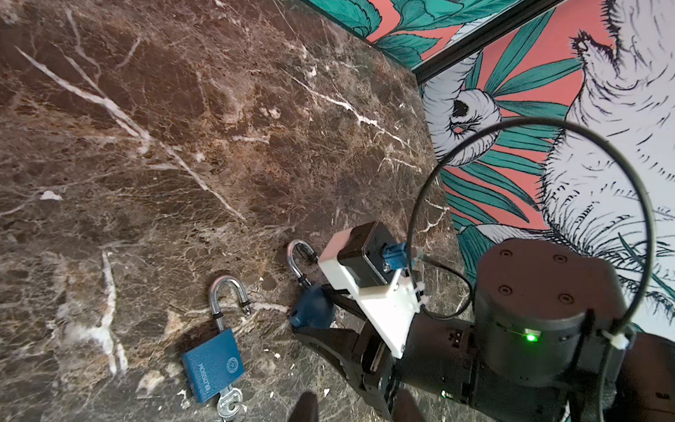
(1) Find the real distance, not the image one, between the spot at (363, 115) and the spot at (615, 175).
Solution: 483 mm
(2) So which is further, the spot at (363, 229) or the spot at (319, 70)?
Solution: the spot at (319, 70)
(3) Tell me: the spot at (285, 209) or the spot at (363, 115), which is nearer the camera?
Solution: the spot at (285, 209)
